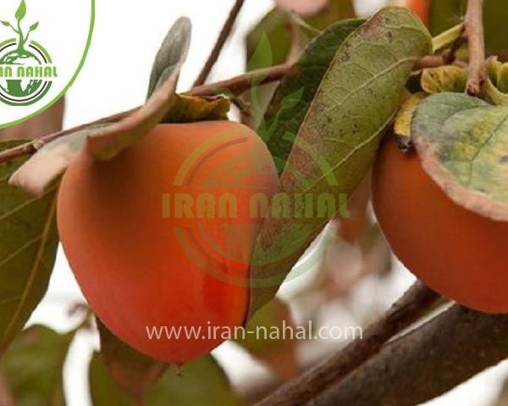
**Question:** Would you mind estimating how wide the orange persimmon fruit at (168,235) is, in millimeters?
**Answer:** 75 mm

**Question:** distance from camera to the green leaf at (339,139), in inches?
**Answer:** 22 in

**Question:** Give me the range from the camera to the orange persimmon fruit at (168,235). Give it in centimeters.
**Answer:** 57 cm

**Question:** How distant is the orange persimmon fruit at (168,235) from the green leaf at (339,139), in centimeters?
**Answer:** 6 cm

